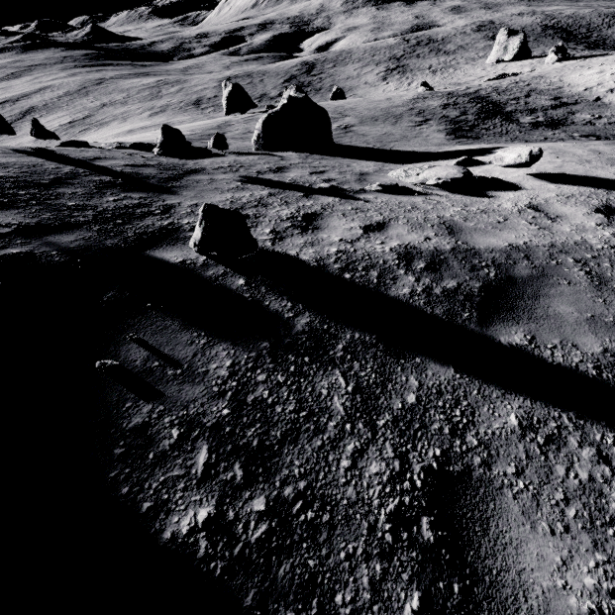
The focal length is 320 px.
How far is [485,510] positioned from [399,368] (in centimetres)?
106

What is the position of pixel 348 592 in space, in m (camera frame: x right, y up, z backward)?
(0.20, -1.41, -1.56)

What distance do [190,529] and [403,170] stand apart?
8.28 metres

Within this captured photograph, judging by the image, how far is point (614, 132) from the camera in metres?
16.4

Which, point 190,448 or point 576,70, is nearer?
point 190,448

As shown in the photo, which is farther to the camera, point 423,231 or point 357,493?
point 423,231

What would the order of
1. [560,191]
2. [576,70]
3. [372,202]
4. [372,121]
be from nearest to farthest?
[372,202] < [560,191] < [372,121] < [576,70]

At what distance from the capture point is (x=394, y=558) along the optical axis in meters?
1.67

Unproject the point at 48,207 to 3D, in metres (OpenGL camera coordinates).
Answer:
(-3.50, 1.35, -4.31)

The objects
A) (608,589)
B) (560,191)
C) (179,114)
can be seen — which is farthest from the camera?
(179,114)

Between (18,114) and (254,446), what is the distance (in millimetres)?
99542

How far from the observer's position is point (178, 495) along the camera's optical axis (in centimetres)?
183

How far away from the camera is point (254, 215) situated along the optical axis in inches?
194

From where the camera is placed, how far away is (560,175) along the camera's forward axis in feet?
23.4

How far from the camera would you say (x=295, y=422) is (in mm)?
2202

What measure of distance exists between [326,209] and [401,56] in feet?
280

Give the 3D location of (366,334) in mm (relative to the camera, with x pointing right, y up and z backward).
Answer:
(540, -244, -2864)

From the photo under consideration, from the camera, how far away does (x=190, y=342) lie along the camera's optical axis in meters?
2.65

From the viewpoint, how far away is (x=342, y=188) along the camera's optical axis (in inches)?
265

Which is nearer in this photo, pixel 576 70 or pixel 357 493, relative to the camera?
pixel 357 493

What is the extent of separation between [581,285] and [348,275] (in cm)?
274

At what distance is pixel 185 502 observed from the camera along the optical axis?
1.81 m

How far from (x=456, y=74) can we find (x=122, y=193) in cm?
6542
